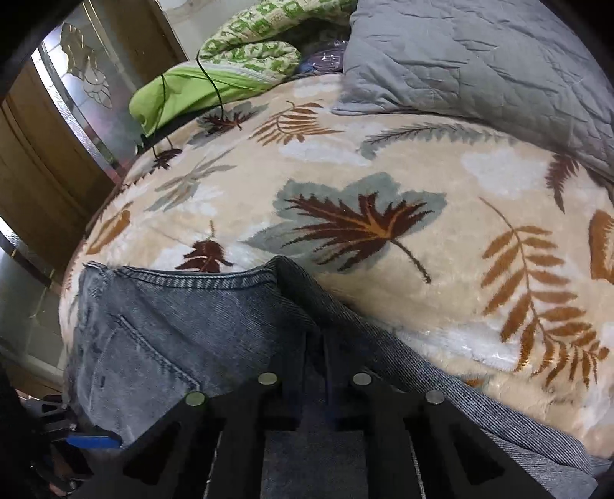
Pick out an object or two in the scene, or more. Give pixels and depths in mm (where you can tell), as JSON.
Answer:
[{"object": "jeans", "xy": [183, 325], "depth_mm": 145}, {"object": "glass door", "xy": [76, 96]}]

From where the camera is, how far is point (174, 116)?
1.240 ft

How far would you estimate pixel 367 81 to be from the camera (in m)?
0.248

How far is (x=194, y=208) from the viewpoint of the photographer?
0.799 ft

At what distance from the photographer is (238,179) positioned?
257mm

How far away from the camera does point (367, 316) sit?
13.6 cm

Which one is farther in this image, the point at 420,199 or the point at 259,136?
the point at 259,136

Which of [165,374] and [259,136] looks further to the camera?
[259,136]

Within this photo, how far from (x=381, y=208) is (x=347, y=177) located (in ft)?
0.177

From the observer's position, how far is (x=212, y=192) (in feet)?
0.837

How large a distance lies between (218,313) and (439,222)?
177 mm

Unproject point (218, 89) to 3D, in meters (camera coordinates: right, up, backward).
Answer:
(-0.188, 0.365, -0.341)

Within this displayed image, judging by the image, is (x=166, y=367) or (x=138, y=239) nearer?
(x=166, y=367)

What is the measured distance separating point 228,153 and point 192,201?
0.350ft

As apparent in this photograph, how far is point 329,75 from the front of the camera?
35.9 cm

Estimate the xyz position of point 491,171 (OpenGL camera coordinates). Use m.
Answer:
(0.189, 0.105, -0.177)

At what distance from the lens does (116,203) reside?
0.354 meters

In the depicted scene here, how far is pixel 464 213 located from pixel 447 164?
0.230 feet
